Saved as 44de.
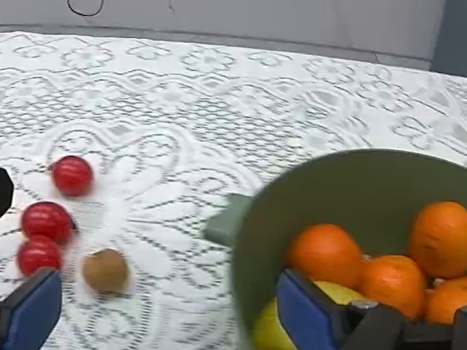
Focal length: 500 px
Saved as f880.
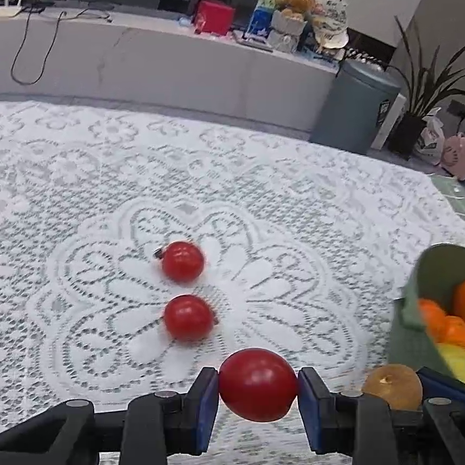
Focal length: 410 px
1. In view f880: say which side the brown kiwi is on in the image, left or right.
right
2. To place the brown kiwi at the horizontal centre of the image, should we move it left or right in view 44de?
right
